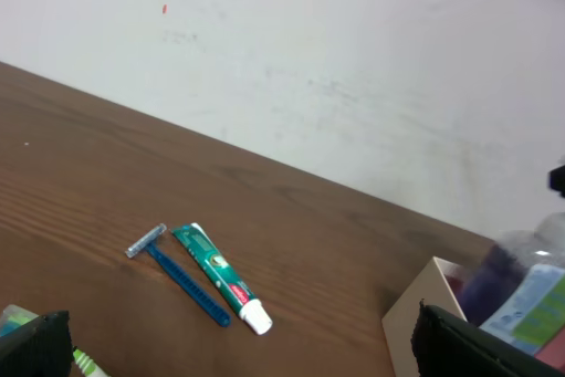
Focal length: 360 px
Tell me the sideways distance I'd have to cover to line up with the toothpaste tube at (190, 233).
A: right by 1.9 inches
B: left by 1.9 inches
B
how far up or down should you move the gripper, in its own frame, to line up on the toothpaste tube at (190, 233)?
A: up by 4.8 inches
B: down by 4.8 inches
B
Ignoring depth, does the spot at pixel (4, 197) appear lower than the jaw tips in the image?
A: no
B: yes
A
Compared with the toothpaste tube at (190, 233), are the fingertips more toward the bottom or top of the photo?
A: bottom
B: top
A
